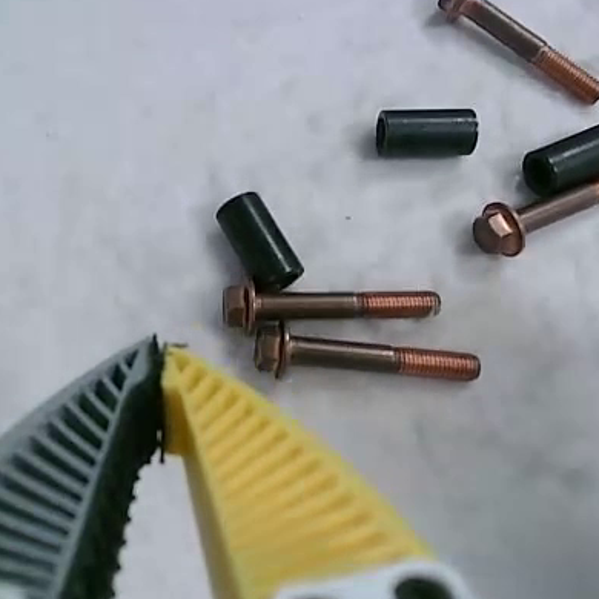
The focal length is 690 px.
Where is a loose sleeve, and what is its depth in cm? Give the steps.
Position in the image: (258, 238)
Edges: (231, 198), (284, 287)
Apparent span = sqrt((284 - 231)^2 + (287 - 198)^2) = 104 px
Actual span ≈ 3.6 cm
Depth = focal length * actual span / apparent span = 690 * 3.6 / 104 = 23.9 cm
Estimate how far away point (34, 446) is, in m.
0.098
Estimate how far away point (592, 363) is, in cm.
23.1
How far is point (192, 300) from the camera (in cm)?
24.0
